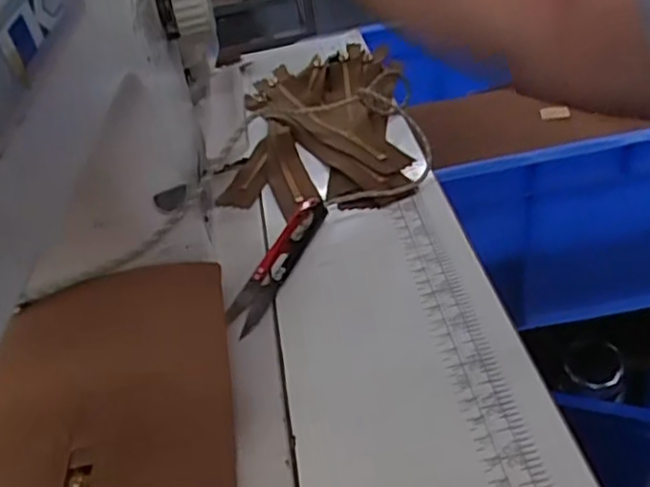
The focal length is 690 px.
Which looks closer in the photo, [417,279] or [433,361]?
[433,361]

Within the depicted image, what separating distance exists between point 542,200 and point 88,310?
39.2 cm

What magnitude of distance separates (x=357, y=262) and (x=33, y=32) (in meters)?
0.226

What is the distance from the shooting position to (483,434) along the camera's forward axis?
28.5 cm

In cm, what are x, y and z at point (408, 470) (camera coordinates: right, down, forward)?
(3.4, 9.2, 27.9)

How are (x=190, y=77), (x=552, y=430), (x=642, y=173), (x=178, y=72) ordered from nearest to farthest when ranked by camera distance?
1. (x=552, y=430)
2. (x=178, y=72)
3. (x=190, y=77)
4. (x=642, y=173)

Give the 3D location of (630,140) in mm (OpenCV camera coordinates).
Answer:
(241, -81, 552)

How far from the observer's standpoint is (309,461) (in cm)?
28.9

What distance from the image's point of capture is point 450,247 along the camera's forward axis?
0.380 meters

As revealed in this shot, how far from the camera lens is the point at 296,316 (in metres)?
0.358

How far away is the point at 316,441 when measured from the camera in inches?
11.58

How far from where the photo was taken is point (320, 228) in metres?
0.407

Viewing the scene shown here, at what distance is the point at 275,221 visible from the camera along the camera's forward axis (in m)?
0.449

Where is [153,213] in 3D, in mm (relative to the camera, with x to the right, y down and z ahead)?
(-83, -15, 329)

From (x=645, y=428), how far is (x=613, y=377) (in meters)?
0.062

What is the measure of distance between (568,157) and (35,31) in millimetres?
452

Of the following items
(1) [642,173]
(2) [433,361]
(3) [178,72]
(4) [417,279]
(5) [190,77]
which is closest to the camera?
(2) [433,361]

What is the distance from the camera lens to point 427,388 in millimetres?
307

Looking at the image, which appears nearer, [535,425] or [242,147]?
[535,425]

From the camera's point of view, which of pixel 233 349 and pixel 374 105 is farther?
pixel 374 105

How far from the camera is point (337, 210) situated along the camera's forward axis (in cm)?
41.9

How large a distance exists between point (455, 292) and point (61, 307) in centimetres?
19.6

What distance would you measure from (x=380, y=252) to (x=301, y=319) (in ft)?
0.200
